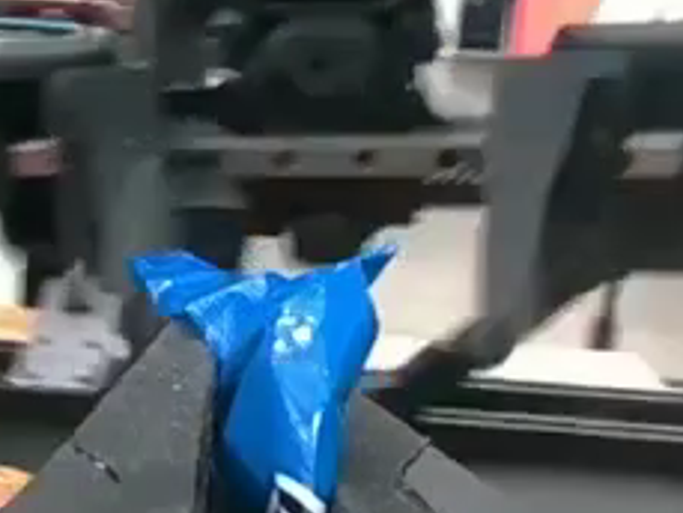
### Does the gap between the lens and pixel (603, 144) exceed 100 millimeters? Answer in JSON.
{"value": true}

### Give me the range from the camera to pixel (287, 61). Answer in mm. Answer in JSON.
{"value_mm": 255}

### Which sits closer to the camera, pixel (338, 287) or pixel (305, 246), in this frame? Answer in JSON.
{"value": "pixel (338, 287)"}

### How far does pixel (138, 138) lie from the point of view of this shot in mm? Answer in JSON.
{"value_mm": 241}

### how far is pixel (43, 454) from pixel (138, 138) in real life
Answer in mm. Answer in JSON.
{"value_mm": 318}

